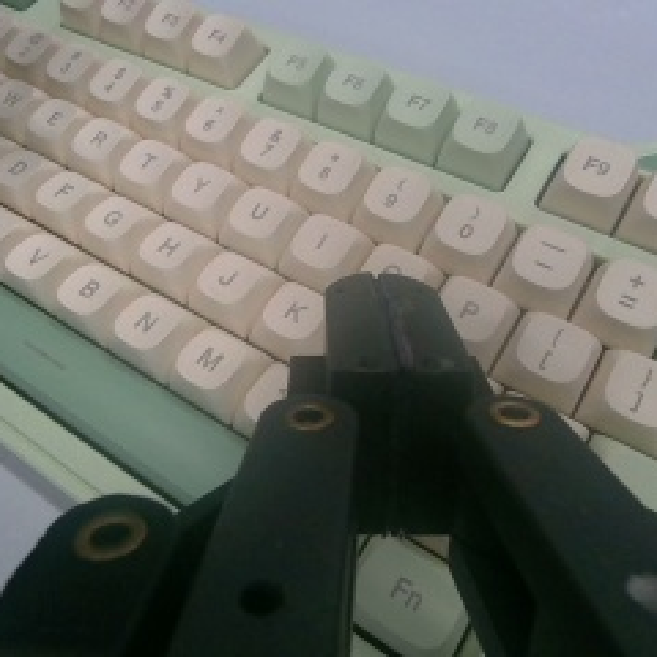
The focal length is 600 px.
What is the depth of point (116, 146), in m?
0.164
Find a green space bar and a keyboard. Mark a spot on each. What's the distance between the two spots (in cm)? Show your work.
Green space bar: at (135, 420), depth ~ 12.7 cm
Keyboard: at (78, 225), depth ~ 15.5 cm
Gap in the image plane ~ 5.2 cm
Depth gap = 15.5 - 12.7 = 2.8 cm
Straight-line distance = sqrt(gap in the image plane**2 + depth gap**2) = sqrt(5.2**2 + 2.8**2) = 5.9 cm
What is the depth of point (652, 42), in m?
0.217
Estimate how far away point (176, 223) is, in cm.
15.7
